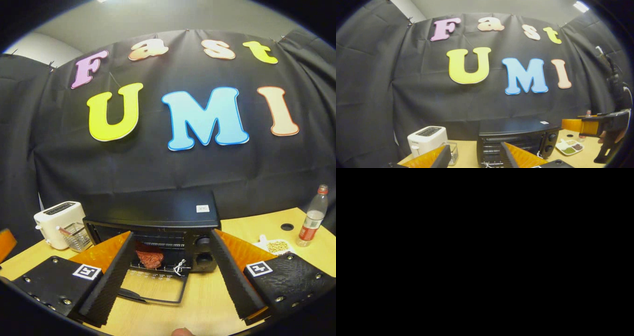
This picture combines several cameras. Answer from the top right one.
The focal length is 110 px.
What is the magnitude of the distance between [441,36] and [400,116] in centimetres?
91.6

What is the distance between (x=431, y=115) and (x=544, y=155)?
795mm

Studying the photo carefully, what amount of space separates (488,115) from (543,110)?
450 mm

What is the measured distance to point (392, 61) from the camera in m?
0.65

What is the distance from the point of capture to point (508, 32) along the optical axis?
930 mm

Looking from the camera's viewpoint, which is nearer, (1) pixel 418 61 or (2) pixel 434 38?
(1) pixel 418 61

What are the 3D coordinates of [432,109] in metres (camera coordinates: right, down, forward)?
(-0.387, 0.208, 0.703)

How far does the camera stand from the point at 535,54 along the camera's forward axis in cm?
87.1

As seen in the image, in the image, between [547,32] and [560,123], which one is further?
[547,32]

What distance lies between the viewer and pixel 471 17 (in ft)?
3.26

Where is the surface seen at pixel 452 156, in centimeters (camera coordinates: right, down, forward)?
(-14.0, 37.6, 37.3)

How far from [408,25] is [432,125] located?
1.43 m

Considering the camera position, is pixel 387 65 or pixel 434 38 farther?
pixel 434 38

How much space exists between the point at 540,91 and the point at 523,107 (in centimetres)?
20.8

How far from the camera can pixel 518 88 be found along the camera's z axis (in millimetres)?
787

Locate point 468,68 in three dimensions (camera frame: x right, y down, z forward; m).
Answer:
(-0.122, -0.142, 0.811)

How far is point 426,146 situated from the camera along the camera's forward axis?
0.32 metres

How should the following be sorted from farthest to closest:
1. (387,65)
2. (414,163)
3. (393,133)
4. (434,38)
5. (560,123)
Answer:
(434,38)
(560,123)
(387,65)
(393,133)
(414,163)

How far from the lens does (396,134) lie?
23.06 inches

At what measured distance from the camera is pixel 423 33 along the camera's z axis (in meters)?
0.89

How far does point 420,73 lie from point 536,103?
970mm

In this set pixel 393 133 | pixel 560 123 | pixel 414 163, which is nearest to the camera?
pixel 414 163

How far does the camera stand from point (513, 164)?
0.242 ft
